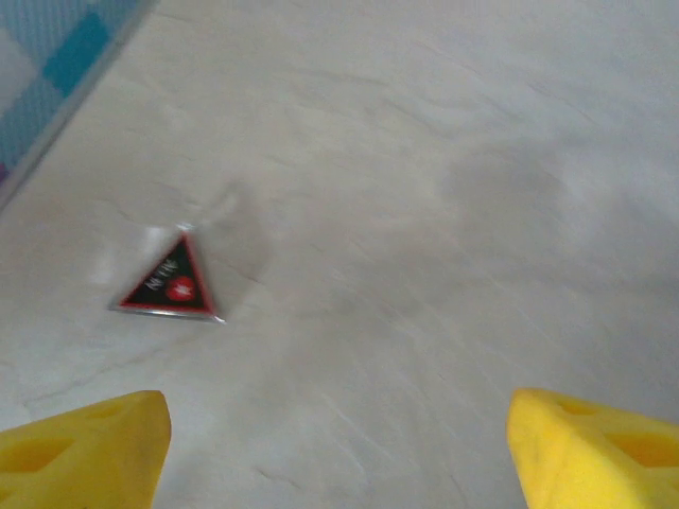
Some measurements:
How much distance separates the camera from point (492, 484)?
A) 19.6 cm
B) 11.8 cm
A
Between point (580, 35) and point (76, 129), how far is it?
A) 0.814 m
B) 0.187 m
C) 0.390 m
C
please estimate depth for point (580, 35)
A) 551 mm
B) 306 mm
B
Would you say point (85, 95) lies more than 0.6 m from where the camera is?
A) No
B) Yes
A
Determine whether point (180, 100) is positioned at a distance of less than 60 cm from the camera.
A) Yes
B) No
A
